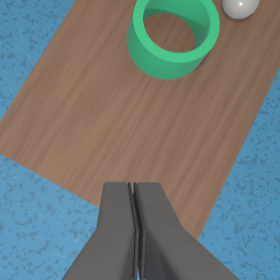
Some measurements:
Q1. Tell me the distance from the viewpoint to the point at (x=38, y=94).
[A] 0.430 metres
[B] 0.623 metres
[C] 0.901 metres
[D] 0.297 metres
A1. [A] 0.430 metres

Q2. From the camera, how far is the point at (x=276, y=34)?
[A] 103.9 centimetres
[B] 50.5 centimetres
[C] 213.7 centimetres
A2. [B] 50.5 centimetres

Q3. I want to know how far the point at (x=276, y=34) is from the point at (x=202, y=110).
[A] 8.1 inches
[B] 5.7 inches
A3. [B] 5.7 inches

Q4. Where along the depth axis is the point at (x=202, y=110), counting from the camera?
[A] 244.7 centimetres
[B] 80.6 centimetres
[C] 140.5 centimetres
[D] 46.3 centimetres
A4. [D] 46.3 centimetres

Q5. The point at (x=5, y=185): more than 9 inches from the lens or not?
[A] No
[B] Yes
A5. [B] Yes

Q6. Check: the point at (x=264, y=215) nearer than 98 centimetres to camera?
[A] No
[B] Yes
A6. [B] Yes

